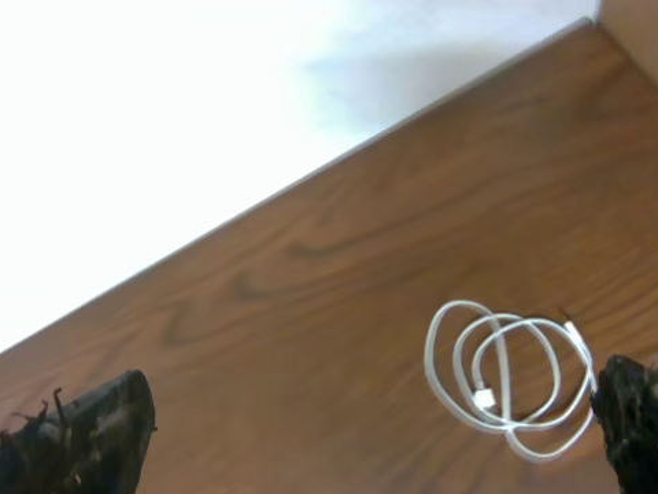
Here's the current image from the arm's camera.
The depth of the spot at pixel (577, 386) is 35.0 cm.
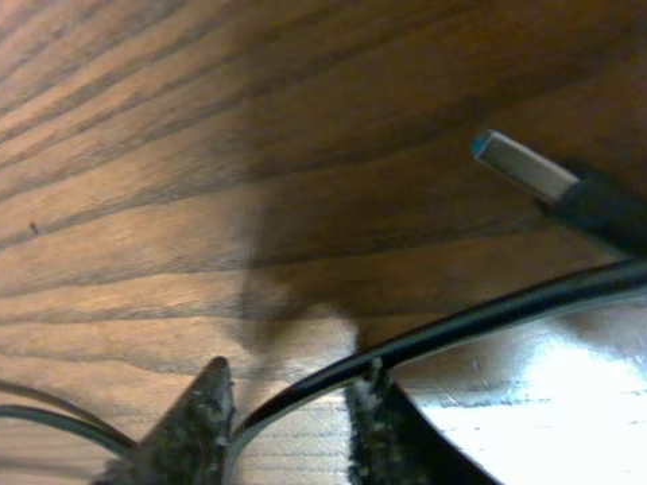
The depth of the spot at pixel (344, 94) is 7.8 cm.
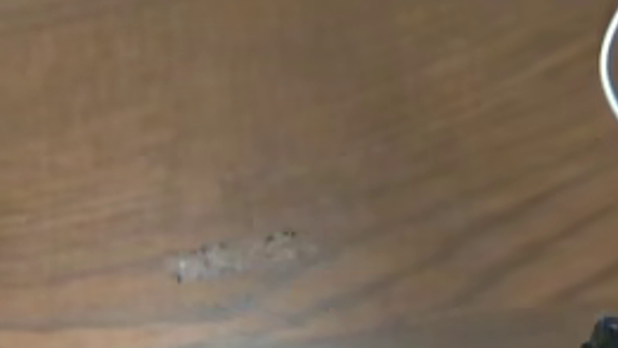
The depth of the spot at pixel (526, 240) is 39.6 cm.
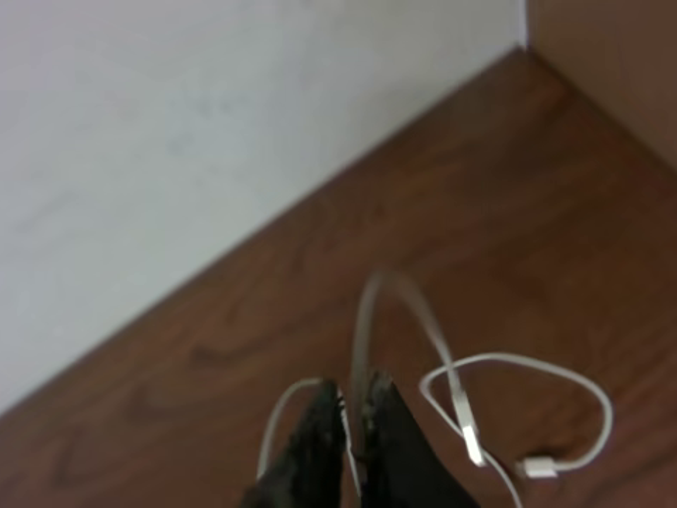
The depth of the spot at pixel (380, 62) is 34.8 cm.
